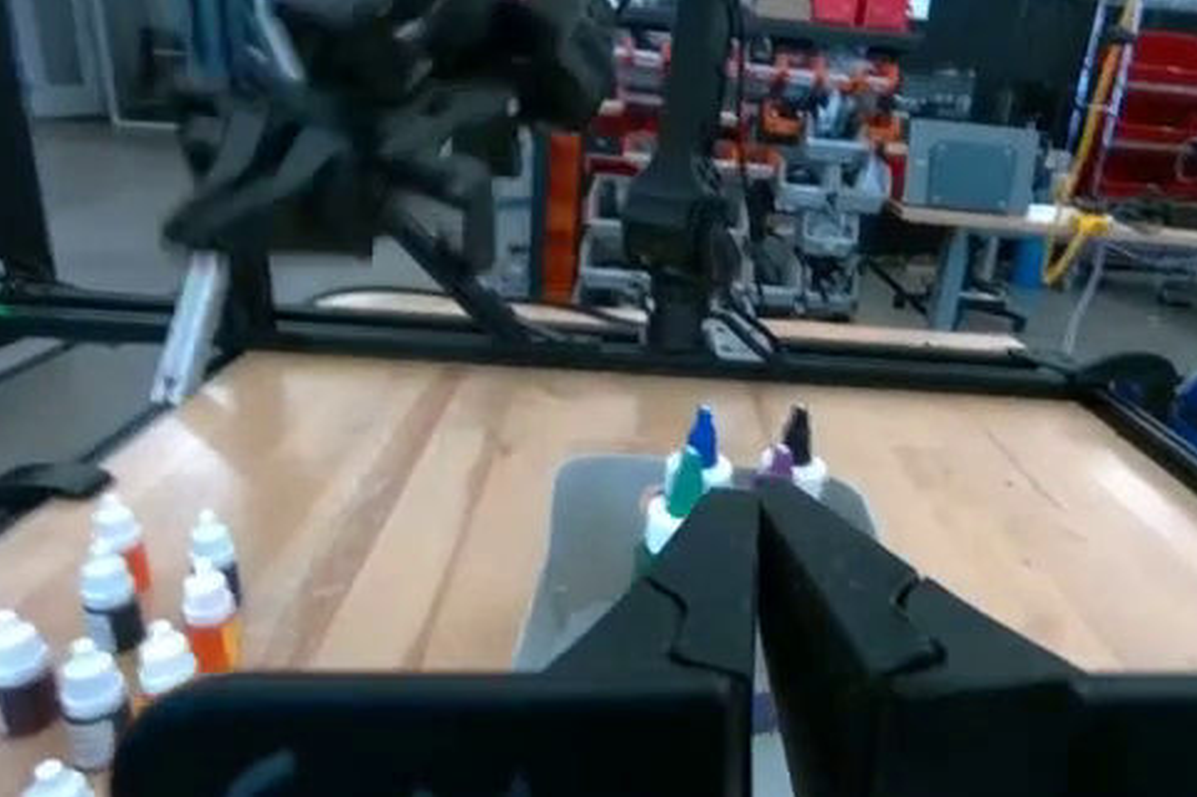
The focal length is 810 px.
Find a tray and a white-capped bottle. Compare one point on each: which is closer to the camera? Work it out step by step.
Tray: at (602, 480), depth ≈ 36.5 cm
White-capped bottle: at (93, 701), depth ≈ 27.6 cm
Depths: 27.6 < 36.5
Closer to the camera: white-capped bottle
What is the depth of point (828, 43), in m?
2.101
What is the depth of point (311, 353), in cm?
66.8
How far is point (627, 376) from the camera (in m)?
0.681
